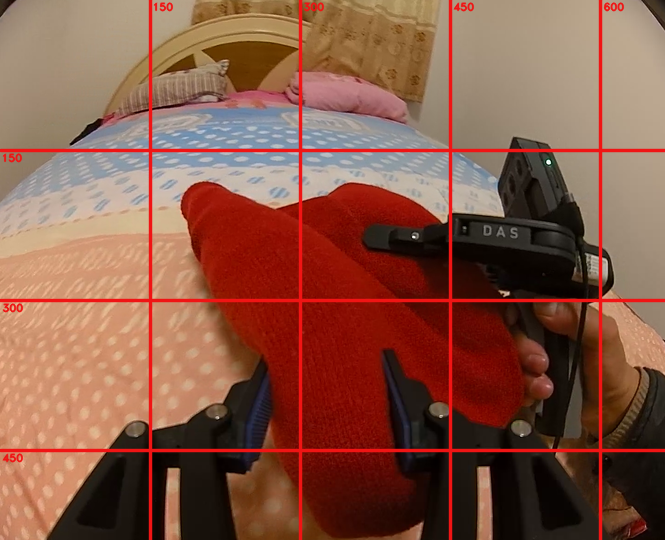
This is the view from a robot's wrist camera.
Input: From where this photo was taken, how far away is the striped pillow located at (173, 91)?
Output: 106.3 centimetres
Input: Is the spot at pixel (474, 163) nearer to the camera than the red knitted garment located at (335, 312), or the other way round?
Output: the red knitted garment located at (335, 312)
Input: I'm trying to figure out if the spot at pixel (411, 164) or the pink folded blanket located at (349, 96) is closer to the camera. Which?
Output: the spot at pixel (411, 164)
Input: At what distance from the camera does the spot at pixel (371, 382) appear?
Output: 9.3 centimetres
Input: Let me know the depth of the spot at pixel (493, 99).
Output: 125.8 centimetres
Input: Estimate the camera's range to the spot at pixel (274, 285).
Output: 12.3 centimetres
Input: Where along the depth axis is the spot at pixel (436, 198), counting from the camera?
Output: 50.8 centimetres
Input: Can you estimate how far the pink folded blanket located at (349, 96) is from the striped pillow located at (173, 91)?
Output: 88.4 centimetres
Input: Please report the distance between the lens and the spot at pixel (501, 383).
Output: 13.9 centimetres
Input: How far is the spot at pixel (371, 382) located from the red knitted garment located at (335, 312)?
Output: 3.3 centimetres
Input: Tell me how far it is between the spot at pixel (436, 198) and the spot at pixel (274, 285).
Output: 46.9 centimetres
